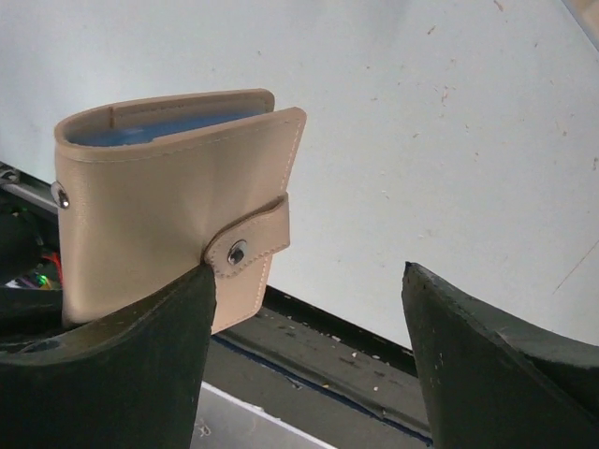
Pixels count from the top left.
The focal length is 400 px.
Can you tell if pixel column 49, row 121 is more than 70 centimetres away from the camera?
No
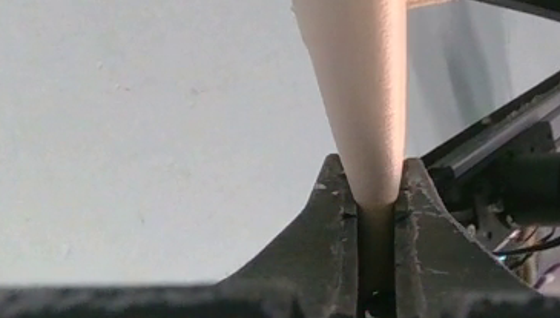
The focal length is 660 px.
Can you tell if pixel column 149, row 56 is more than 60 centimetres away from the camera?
No
